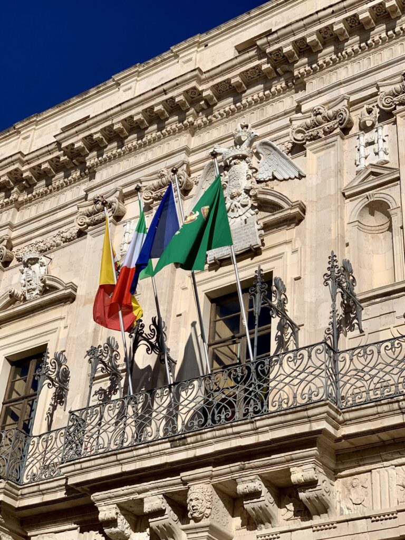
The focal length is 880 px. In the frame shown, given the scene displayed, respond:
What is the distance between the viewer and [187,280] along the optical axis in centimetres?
1270

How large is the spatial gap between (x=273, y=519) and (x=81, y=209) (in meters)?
7.16

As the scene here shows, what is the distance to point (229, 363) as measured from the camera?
1162 cm

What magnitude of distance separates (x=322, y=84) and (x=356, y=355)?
486cm

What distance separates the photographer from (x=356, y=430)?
895 centimetres

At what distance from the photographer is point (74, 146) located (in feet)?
50.0

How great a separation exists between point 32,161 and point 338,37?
6.02 m

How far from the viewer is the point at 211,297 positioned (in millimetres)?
12406

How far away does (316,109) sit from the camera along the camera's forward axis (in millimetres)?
12430

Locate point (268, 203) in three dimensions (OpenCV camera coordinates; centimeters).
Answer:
(93, -94, 1245)

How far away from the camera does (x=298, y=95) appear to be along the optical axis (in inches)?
518

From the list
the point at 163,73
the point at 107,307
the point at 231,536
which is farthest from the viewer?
the point at 163,73

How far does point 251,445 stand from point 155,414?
220 cm

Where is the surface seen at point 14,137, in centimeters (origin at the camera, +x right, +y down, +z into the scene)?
(-375, -264, 1753)

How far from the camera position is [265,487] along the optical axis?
9.31m

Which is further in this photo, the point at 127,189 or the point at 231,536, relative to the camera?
the point at 127,189

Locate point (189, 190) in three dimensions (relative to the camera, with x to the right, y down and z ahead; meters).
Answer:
(-0.21, -1.22, 13.51)

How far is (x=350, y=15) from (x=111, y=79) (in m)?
5.28

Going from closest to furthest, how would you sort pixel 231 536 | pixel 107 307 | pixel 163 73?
pixel 231 536
pixel 107 307
pixel 163 73

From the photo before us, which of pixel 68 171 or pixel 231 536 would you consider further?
pixel 68 171

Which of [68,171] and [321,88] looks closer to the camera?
[321,88]

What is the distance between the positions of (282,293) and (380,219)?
1.68 metres

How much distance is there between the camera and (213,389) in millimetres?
10281
